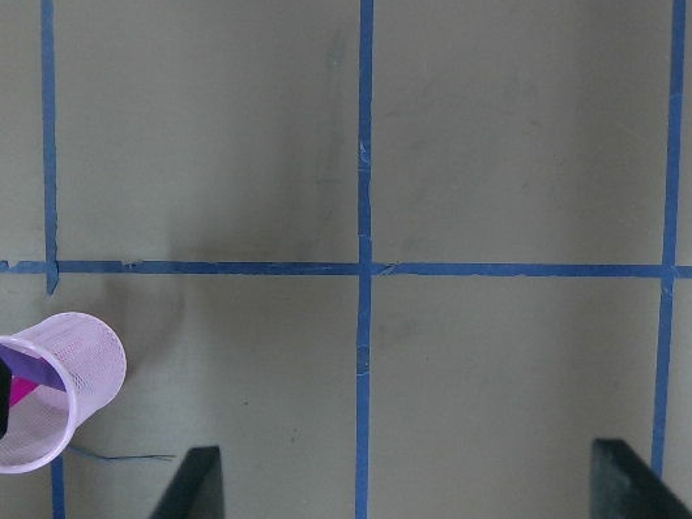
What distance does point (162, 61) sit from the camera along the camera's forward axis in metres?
0.462

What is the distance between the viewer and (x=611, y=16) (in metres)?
0.451

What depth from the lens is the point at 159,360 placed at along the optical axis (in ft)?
1.609

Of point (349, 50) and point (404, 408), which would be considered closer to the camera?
point (349, 50)

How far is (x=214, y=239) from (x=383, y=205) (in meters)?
0.135

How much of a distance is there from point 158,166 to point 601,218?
1.138ft

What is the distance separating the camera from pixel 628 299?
0.477 metres

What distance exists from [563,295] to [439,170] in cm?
13.9

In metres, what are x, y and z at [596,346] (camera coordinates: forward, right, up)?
(0.482, 0.199, -0.069)

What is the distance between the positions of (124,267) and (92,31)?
0.600ft

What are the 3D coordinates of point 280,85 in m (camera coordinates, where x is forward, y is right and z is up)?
(0.463, -0.051, 0.134)

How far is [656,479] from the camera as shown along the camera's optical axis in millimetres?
125

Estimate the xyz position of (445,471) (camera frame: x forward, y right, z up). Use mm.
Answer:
(496, 81, -172)

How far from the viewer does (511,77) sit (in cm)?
45.8

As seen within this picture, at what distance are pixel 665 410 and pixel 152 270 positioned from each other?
16.70 inches

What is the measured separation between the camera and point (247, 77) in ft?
1.517

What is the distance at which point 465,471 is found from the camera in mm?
496

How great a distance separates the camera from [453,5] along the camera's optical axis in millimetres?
453

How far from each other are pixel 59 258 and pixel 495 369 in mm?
356

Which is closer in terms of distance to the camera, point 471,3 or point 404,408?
point 471,3
